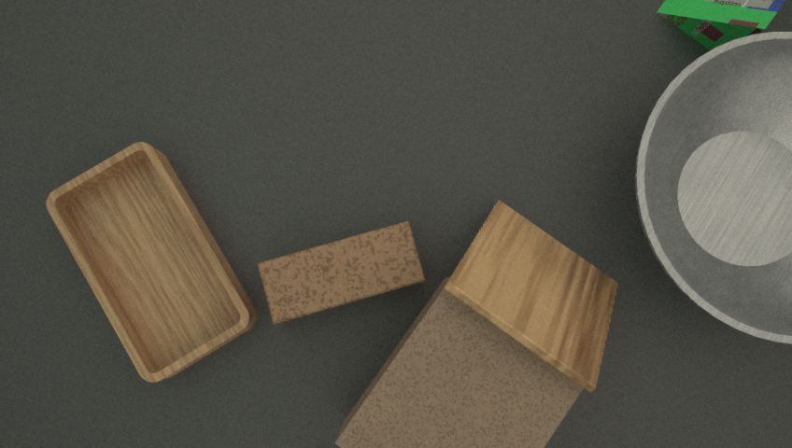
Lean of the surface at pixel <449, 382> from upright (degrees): 90 deg
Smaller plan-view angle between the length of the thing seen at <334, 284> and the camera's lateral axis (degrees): 16 deg
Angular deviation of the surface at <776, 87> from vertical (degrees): 43 deg
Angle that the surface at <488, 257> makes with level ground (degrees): 48 deg
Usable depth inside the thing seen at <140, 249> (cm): 1.3 cm
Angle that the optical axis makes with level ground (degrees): 84 deg
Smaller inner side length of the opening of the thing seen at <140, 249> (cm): 4.6 cm
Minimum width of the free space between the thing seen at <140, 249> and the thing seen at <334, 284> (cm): 1.0 cm
